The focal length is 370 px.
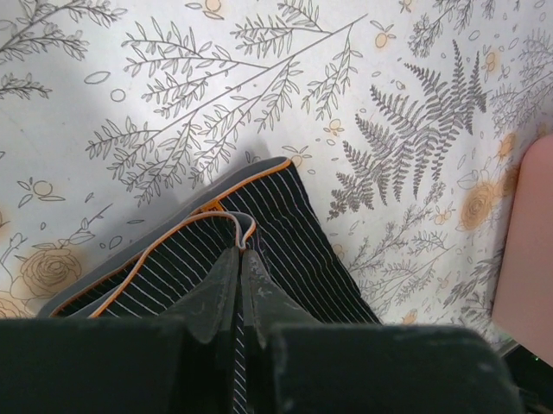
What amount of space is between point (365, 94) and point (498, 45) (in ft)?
0.403

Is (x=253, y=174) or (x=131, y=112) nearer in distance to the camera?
(x=131, y=112)

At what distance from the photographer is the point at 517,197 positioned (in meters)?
0.360

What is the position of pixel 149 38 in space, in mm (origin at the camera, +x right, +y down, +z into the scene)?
(-58, -77, 164)

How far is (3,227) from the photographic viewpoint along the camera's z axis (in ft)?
0.521

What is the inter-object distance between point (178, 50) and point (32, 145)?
7.9cm

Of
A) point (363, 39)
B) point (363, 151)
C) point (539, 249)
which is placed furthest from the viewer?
point (539, 249)

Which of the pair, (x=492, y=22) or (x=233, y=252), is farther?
(x=492, y=22)

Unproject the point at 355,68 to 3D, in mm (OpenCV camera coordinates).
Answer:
(46, -82, 226)

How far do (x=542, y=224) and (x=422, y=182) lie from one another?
0.138 m

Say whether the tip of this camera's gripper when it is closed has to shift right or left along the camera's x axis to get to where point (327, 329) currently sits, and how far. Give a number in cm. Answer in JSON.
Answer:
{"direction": "right", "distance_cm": 2.0}

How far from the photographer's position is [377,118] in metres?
0.248

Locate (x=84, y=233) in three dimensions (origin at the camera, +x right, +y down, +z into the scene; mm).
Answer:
(-97, 13, 178)

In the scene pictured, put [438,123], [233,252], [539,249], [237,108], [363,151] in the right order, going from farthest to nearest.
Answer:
[539,249], [438,123], [363,151], [237,108], [233,252]

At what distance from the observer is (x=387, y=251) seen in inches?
11.86

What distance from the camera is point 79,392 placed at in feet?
0.093

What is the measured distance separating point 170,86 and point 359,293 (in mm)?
206

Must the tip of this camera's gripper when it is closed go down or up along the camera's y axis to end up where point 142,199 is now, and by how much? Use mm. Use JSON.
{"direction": "up", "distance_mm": 24}

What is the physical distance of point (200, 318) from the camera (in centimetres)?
7.7

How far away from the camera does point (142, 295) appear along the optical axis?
180 millimetres

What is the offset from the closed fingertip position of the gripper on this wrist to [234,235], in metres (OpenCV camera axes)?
(-0.007, -0.005, 0.041)

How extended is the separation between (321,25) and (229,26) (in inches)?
2.15

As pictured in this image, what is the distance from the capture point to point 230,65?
187 millimetres

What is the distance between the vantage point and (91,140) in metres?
0.166

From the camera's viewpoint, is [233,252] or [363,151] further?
[363,151]

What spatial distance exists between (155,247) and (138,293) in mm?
25

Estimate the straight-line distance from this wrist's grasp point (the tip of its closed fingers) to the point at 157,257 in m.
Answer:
0.054
